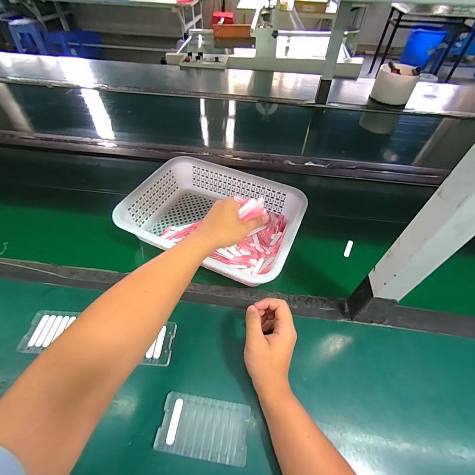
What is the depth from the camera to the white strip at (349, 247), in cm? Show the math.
Edges: (351, 240), (345, 257)
Physical span across the view ≈ 4.2 cm
Span in the image = sqrt((351 - 345)^2 + (257 - 240)^2) = 18 px
Focal length ≈ 250 px
Distance from the camera = focal length * physical span / span in the image = 250 * 4.2 / 18 = 58.3 cm
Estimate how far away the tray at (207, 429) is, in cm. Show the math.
Edges: (157, 430), (246, 446)
Physical span across the view ≈ 12.8 cm
Span in the image = sqrt((246 - 157)^2 + (446 - 430)^2) = 90 px
Distance from the camera = focal length * physical span / span in the image = 250 * 12.8 / 90 = 35.6 cm
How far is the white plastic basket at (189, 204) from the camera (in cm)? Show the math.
Edges: (125, 196), (286, 261)
Physical span across the view ≈ 38.7 cm
Span in the image = sqrt((286 - 125)^2 + (261 - 196)^2) = 174 px
Distance from the camera = focal length * physical span / span in the image = 250 * 38.7 / 174 = 55.6 cm
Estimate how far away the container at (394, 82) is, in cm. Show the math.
Edges: (402, 63), (387, 105)
Physical span across the view ≈ 19.6 cm
Span in the image = sqrt((402 - 387)^2 + (105 - 63)^2) = 45 px
Distance from the camera = focal length * physical span / span in the image = 250 * 19.6 / 45 = 108.9 cm
